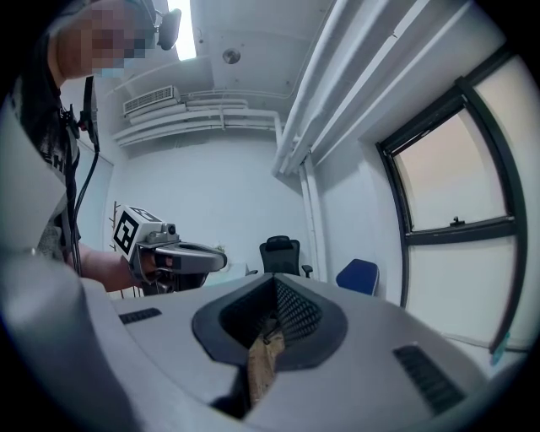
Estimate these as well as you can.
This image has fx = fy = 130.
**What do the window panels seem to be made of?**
They look like frosted glass.

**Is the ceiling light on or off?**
On

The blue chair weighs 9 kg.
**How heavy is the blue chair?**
9 kg

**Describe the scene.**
A fisheye view from a gripper shows a white room with pipes along the ceiling and dark-framed windows on the right. A person on the left holds a grey device with a black-and-white marker cube on it. Two chairs stand toward the back of the room.

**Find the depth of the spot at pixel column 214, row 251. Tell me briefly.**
0.20 metres, roughly.

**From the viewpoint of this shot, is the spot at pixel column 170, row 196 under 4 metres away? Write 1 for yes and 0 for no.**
1

